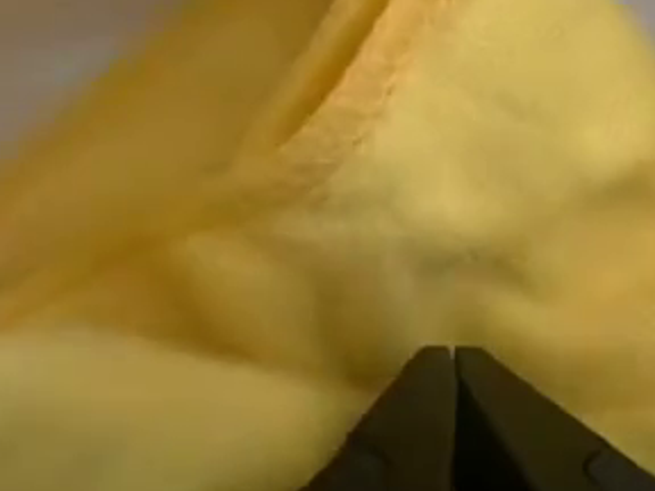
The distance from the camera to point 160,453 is 11.5 centimeters.
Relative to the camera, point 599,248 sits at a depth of 12.2 centimeters.
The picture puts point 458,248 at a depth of 11.8 centimeters.
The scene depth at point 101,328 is 12.0 centimeters.
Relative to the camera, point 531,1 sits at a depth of 11.6 centimeters.
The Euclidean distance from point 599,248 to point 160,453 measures 7.8 centimeters.
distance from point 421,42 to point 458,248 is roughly 3.3 centimeters
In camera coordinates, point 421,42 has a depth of 11.2 centimeters.
